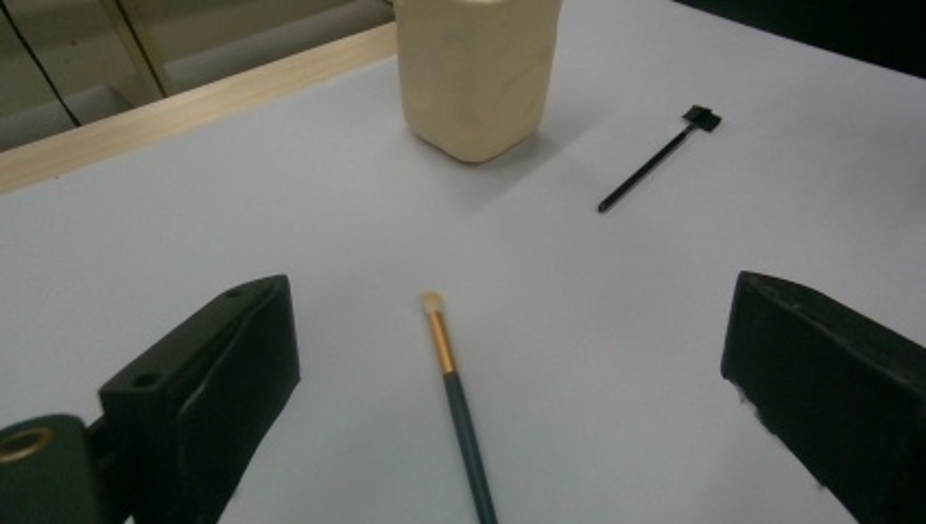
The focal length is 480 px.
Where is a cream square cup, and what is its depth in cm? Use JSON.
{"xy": [479, 70], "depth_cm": 27.1}
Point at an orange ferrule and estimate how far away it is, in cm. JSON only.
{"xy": [442, 341], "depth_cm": 22.8}
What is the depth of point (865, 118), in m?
0.38
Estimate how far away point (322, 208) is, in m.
0.29
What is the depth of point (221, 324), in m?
0.07
